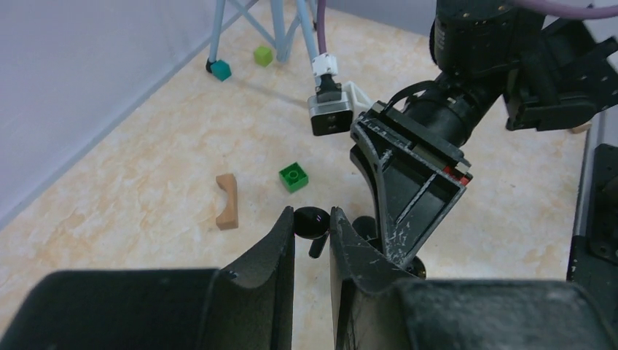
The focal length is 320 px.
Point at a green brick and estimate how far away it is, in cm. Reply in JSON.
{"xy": [294, 179], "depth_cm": 45.3}
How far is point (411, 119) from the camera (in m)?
0.250
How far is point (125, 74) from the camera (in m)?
0.549
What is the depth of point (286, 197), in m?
0.461
